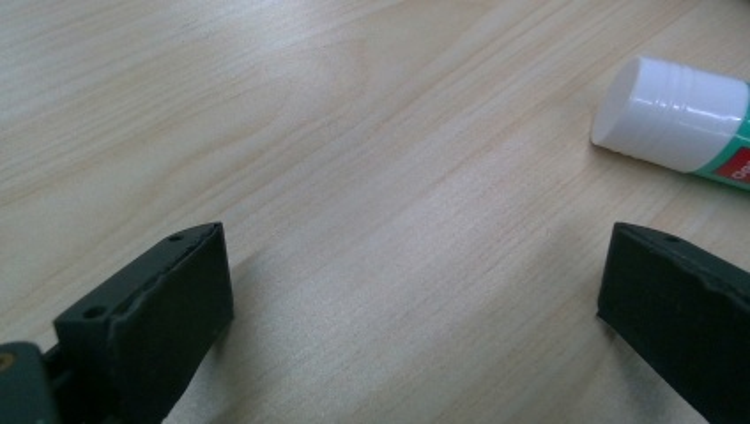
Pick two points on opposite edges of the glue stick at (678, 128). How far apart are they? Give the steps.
Physical size ≈ 2.5 cm
Edges: (668, 166), (696, 70)
Apparent size = sqrt((696 - 668)^2 + (166 - 70)^2) = 100 px
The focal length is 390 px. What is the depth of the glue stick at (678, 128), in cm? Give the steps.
Distance from the camera = focal length * physical size / apparent size = 390 * 2.5 / 100 = 9.8 cm
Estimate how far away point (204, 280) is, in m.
0.074
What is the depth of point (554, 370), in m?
0.092
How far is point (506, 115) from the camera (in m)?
0.127
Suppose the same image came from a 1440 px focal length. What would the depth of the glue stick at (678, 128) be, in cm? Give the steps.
Distance from the camera = focal length * physical size / apparent size = 1440 * 2.5 / 100 = 36.0 cm
